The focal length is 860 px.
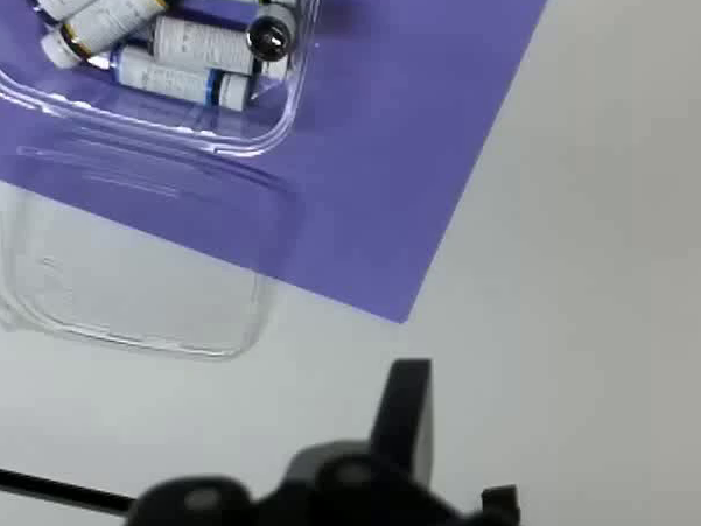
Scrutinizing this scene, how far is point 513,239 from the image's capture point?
1.948 feet

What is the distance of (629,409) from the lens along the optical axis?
0.637 m

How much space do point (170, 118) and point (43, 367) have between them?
0.204 meters

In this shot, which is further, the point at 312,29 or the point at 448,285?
the point at 448,285

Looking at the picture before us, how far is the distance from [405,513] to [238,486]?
0.023 m

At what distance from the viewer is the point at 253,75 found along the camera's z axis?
1.837ft

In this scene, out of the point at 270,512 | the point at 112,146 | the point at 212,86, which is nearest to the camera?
the point at 270,512

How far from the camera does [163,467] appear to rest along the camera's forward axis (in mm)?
666

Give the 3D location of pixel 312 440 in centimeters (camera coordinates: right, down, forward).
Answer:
(-2.8, 13.4, 65.4)

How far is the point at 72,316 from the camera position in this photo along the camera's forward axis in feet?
2.055

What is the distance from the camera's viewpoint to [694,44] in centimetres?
54.3

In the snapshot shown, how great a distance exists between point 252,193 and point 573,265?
22.7cm

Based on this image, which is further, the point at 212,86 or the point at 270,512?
the point at 212,86

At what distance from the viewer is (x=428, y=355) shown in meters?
0.626

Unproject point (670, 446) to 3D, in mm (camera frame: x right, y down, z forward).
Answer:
(253, 146, 647)

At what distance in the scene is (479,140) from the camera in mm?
571

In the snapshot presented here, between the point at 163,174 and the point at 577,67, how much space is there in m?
0.279

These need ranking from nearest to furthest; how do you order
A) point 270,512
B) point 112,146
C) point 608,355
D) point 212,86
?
point 270,512, point 212,86, point 112,146, point 608,355

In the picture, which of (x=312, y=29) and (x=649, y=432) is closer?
(x=312, y=29)

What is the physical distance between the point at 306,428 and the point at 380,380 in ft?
0.223

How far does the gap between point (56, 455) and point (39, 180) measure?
206 millimetres

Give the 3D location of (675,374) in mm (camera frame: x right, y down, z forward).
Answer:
(249, 86, 626)

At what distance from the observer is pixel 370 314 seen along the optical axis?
617 millimetres
